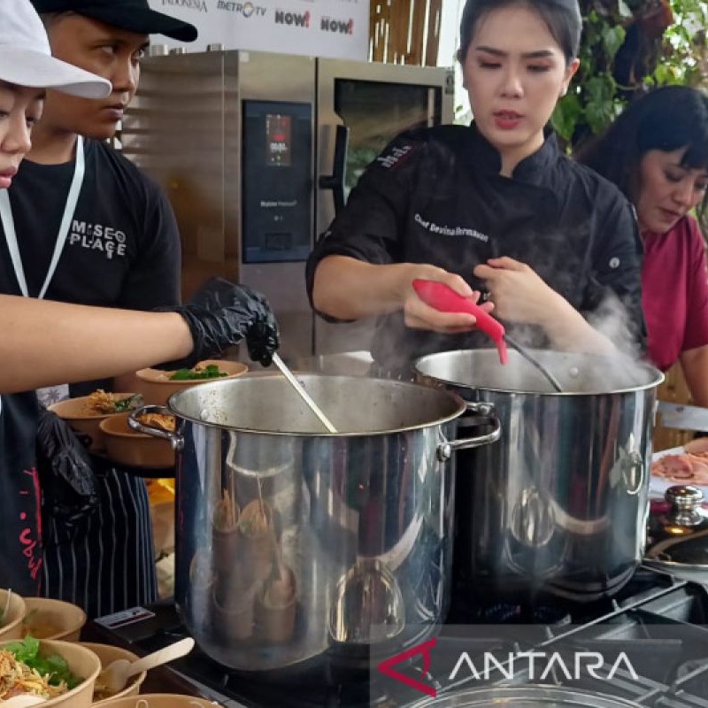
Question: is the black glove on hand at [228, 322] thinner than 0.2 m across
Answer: Yes.

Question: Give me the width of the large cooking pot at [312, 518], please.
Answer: ~0.36 m.

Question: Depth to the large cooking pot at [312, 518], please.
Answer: ~1.52 m.

